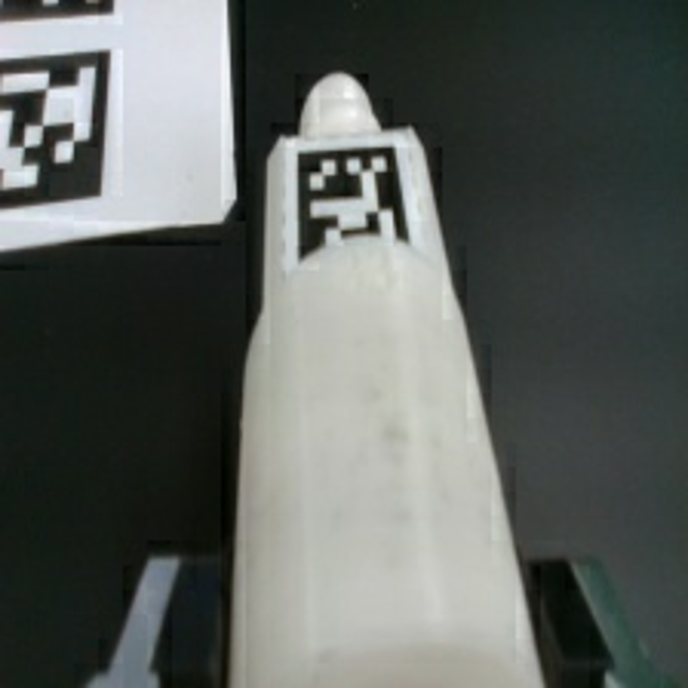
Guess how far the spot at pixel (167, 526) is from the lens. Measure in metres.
0.142 m
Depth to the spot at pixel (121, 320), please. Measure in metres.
0.162 m
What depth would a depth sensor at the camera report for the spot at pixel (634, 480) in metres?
0.159 m
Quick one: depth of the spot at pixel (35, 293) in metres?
0.163 m
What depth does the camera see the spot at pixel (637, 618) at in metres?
0.144 m
